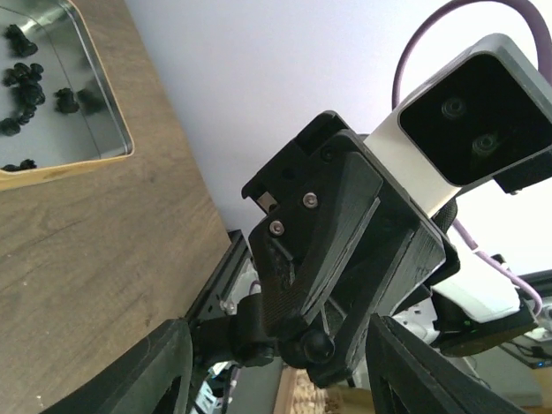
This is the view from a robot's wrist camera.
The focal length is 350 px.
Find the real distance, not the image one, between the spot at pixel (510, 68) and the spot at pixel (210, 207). That's roughly 60.9 cm.
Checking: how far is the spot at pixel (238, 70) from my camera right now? The depth is 66.2 cm.
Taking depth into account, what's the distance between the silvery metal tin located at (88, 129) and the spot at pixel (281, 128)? That's roughly 36.3 cm.
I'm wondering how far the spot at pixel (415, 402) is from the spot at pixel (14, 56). Around 46.1 cm.
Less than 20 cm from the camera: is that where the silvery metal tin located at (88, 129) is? no
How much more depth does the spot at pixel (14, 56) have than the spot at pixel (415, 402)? Something like 29.7 cm.
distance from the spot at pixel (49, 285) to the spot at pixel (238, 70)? approx 49.7 cm
